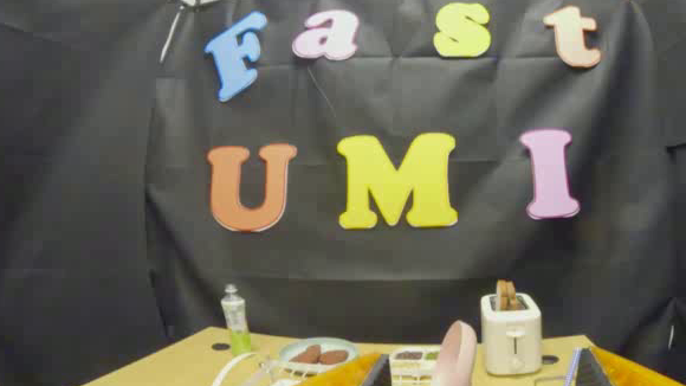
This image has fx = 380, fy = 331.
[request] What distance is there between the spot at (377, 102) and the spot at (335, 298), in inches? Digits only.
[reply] 27.5
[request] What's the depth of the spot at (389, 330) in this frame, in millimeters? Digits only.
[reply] 1085
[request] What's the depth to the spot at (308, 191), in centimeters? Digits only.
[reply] 119.2
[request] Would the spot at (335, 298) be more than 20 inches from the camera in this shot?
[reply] Yes
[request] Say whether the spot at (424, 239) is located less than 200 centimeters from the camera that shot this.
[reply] Yes
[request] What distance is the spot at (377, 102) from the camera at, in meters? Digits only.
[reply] 1.159
